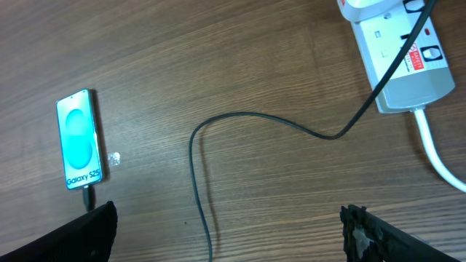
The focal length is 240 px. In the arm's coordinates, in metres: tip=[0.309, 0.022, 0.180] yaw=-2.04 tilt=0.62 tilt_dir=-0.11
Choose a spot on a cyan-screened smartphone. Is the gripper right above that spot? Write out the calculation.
Cyan-screened smartphone: pixel (83, 164)
Going straight down, the gripper lands at: (271, 182)
Offset right in the image ≈ -0.273 m
Offset up in the image ≈ 0.020 m
Image right, in the arm's axes = (cos(yaw), sin(yaw)) = (cos(-2.04), sin(-2.04)) = (-0.452, -0.892)
Image up, in the arm's axes = (-sin(yaw), cos(yaw)) = (0.892, -0.452)
Move = offset right · image right + offset up · image up = -0.273 · (-0.452, -0.892) + 0.020 · (0.892, -0.452) = (0.141, 0.234) m
Target = tip + move = (0.309, 0.022) + (0.141, 0.234) = (0.450, 0.256) m
Length of the move = √(0.141² + 0.234²) = 0.273 m
Lined up (within 0.02 m)? 0.273 ≥ 0.02, so no
